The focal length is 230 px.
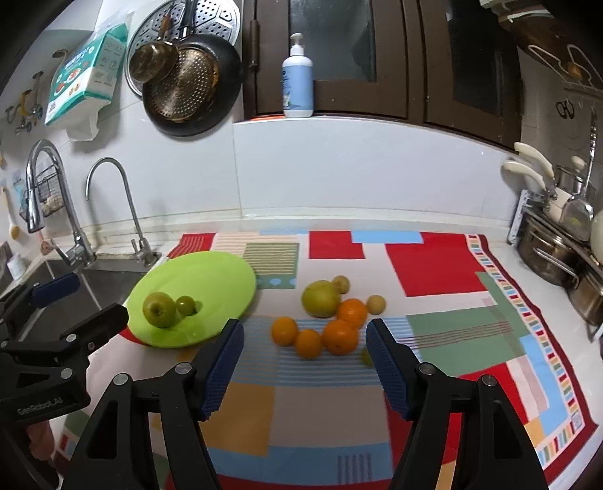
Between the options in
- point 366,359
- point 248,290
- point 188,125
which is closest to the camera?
point 366,359

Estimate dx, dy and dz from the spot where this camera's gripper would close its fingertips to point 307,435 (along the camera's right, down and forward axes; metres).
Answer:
(0.001, 0.129, 0.042)

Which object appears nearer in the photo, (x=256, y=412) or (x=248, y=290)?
(x=256, y=412)

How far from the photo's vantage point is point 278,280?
37.2 centimetres

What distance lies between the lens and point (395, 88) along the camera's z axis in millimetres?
385

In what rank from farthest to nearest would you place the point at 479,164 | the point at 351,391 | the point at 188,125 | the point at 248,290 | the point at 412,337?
1. the point at 479,164
2. the point at 188,125
3. the point at 248,290
4. the point at 412,337
5. the point at 351,391

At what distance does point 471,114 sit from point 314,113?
0.407 m

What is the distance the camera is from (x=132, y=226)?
50.1 cm

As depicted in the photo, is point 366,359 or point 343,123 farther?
point 343,123

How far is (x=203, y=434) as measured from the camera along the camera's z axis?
0.163 m

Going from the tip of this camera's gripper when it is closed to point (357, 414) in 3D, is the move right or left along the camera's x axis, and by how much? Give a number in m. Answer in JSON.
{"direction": "right", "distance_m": 0.050}

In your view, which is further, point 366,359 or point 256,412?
point 366,359

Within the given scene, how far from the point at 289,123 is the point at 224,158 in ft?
0.494

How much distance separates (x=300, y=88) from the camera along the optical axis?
35.4 centimetres

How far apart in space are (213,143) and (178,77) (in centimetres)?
16.7

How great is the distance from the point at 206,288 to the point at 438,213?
1.687ft

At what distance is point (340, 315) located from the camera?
27.5 cm

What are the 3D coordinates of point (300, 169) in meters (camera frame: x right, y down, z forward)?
(-0.008, -0.180, 0.439)

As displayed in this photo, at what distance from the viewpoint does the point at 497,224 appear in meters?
0.469

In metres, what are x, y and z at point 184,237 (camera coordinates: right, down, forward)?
(-0.276, -0.050, 0.482)

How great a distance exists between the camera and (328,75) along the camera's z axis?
1.271 ft

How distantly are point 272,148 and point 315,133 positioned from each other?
0.089 m

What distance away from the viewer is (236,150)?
41.7cm

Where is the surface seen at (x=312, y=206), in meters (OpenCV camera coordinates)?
(0.015, -0.111, 0.485)

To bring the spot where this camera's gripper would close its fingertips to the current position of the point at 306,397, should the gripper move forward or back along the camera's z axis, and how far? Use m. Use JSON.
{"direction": "forward", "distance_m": 0.079}

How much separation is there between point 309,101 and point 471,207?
45.2cm

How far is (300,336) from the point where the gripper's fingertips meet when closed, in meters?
0.129
